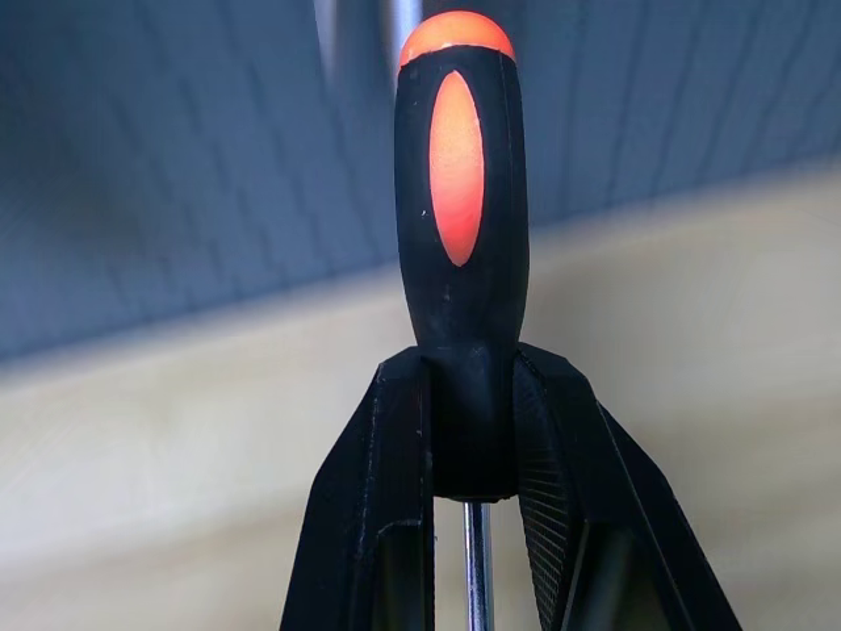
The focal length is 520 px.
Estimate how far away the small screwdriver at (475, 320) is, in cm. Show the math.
Physical span ≈ 1.9 cm
Edge pixels: (412, 323), (520, 319)
Span in pixels = √((520 − 412)² + (323 − 319)²) = 108 px
Depth = focal length × physical span ÷ span in pixels = 520 × 1.9 ÷ 108 = 9.1 cm
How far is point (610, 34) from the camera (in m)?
0.21
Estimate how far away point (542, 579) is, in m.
0.07
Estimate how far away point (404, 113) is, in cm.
9.3
